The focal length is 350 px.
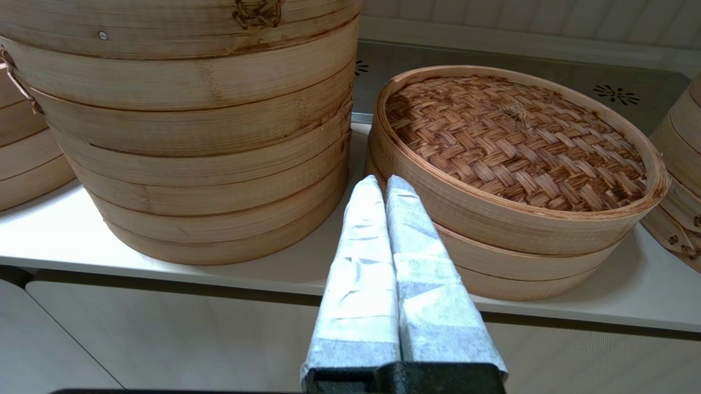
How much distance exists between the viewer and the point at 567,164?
316 millimetres

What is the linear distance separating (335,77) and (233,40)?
0.307 feet

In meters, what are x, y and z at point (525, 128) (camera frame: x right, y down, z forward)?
(0.175, -0.070, 0.354)

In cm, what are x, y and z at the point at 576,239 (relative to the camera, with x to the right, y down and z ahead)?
(17.5, 3.2, 27.2)

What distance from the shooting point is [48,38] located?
192 mm

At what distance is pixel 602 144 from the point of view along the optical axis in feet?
1.133

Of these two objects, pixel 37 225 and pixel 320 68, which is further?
pixel 37 225

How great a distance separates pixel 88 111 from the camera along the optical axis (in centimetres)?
22.3

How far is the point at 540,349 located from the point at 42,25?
1.569 feet

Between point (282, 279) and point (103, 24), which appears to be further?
point (282, 279)

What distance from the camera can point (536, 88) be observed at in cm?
42.4

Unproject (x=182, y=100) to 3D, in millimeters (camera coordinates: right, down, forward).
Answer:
(-105, -61, 217)

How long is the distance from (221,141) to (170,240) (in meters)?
0.124

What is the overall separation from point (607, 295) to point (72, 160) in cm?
49.3

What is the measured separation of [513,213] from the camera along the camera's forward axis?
262mm

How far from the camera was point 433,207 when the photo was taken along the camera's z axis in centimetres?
29.2

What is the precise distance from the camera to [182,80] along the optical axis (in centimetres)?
20.9

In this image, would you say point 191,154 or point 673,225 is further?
point 673,225

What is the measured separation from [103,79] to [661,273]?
0.520 m

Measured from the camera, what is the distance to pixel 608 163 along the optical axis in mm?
324

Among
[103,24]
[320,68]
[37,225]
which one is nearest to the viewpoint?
[103,24]

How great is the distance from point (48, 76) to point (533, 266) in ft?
1.217

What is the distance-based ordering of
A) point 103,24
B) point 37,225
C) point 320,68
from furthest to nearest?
point 37,225 → point 320,68 → point 103,24
